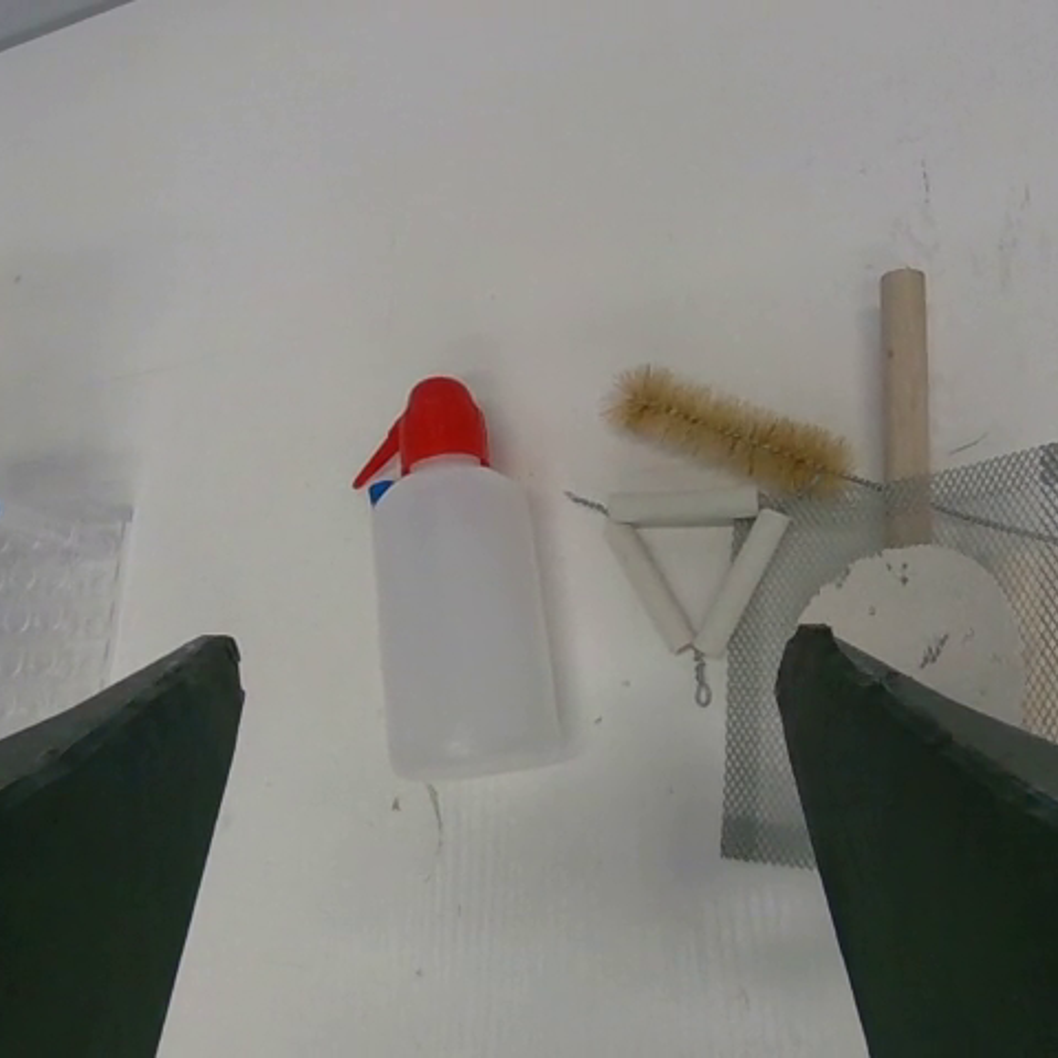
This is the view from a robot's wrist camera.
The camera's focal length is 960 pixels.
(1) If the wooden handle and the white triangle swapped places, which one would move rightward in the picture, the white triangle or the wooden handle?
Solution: the white triangle
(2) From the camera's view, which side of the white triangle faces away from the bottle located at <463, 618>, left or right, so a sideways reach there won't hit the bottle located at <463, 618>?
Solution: right
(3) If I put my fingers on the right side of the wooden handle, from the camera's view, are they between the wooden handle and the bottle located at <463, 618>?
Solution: no
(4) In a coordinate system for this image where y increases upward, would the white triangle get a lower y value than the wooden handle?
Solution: yes
